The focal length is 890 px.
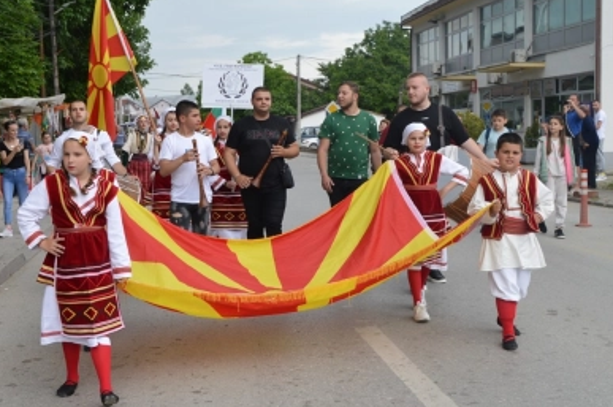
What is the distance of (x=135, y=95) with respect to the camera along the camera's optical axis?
4832 cm

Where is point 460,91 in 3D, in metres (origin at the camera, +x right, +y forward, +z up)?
(7.75, 45.98, 5.72)

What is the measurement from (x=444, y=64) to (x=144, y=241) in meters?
42.4

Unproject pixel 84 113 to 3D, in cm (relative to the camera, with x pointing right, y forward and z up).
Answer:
(-233, 915, 95)

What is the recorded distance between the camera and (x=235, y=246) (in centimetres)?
711

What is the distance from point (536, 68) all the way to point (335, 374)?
3235cm

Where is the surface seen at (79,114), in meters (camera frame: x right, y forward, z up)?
(-2.37, 9.14, 0.93)

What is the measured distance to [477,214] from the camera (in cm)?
665

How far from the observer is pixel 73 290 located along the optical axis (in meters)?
5.21

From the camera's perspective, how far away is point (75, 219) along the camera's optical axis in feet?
17.1

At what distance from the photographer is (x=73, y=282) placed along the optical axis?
17.1 feet

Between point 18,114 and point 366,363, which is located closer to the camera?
point 366,363

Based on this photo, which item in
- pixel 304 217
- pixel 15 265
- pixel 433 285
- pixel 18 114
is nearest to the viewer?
pixel 433 285

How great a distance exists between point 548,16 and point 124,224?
3168cm

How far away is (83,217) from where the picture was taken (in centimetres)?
521

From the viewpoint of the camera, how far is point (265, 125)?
805cm

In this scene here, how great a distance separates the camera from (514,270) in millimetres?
6597

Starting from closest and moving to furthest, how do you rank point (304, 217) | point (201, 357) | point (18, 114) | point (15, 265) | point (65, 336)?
point (65, 336)
point (201, 357)
point (15, 265)
point (304, 217)
point (18, 114)

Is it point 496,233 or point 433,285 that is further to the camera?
point 433,285

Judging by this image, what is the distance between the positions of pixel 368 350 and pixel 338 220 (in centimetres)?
138

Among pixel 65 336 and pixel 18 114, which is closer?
pixel 65 336

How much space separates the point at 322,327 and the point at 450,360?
1.34 metres

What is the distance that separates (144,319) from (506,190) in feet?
10.5
